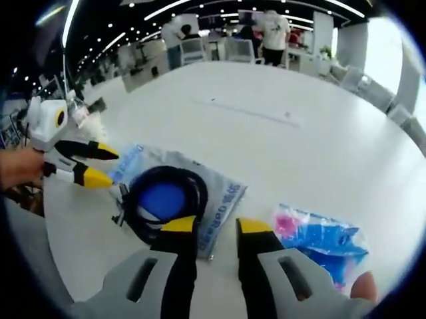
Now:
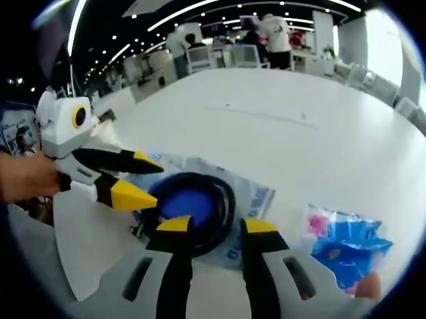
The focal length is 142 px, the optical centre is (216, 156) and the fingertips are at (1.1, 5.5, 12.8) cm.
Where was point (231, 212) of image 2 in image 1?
[203, 207]
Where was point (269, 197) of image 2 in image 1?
[240, 193]
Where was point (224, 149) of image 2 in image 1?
[204, 144]
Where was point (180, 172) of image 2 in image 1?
[158, 165]
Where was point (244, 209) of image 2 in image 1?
[216, 204]
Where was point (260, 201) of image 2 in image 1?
[231, 197]
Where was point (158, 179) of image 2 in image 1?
[139, 171]
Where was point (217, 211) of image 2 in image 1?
[190, 205]
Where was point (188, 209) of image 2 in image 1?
[163, 201]
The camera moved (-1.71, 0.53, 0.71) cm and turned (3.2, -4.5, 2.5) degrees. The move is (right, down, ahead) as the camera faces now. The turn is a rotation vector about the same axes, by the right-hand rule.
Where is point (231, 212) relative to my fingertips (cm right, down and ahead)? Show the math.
Match in image 1: (203, 207)
Lens distortion: too large to triangulate
Depth by eye: about 13.7 cm
Right of the camera: about 1.6 cm
Down from the camera: about 5.8 cm
Offset = (right, down, depth) - fingertips = (1.6, 5.8, 13.7) - (1.1, 5.5, 12.8) = (0.5, 0.3, 0.9) cm
Between the fingers? maybe
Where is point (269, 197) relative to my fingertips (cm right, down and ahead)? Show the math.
Match in image 1: (240, 193)
Lens distortion: too large to triangulate
Depth by eye: about 14.3 cm
Right of the camera: about 5.9 cm
Down from the camera: about 4.4 cm
Offset = (right, down, depth) - fingertips = (5.9, 4.4, 14.3) - (1.1, 5.5, 12.8) = (4.8, -1.1, 1.5) cm
Between the fingers? no
